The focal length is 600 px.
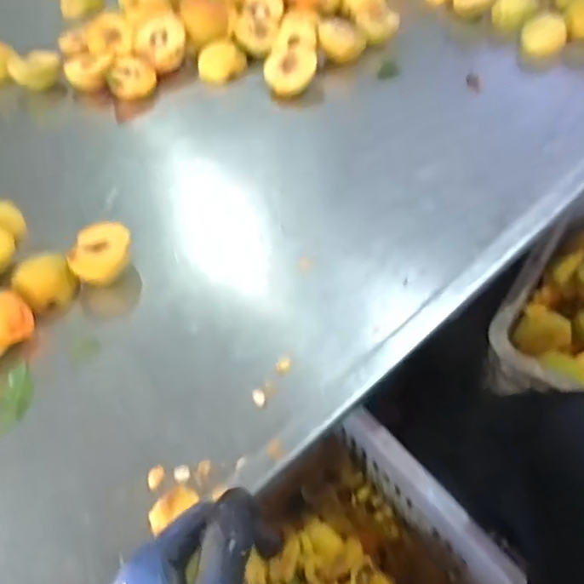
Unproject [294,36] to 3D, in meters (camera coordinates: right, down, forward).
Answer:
(0.003, -0.329, 0.769)

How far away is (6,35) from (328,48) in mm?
661

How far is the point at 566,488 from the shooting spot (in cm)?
47.8

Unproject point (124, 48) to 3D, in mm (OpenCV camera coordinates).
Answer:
(-220, -321, 789)

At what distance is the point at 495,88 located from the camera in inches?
29.08

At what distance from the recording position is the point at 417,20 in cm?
82.7

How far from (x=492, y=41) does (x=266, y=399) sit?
600 millimetres

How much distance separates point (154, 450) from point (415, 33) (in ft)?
2.101

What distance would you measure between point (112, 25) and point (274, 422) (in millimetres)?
610

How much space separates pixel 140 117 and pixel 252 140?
5.82 inches

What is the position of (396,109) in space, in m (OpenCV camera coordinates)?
(0.128, -0.224, 0.736)

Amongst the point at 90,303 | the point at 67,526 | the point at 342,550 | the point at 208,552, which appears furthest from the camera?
the point at 342,550

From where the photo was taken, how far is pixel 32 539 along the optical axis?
0.444 m

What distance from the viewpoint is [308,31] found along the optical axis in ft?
2.517

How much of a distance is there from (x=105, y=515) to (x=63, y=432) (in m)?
0.083

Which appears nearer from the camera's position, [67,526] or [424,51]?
[67,526]

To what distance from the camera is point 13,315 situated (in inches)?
21.16

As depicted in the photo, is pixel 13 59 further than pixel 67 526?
Yes

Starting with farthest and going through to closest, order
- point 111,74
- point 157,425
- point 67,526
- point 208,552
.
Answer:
point 111,74, point 157,425, point 67,526, point 208,552

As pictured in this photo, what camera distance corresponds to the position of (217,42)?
31.42 inches

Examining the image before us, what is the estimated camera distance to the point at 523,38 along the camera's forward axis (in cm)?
77.5

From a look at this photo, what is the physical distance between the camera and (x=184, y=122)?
2.434 feet
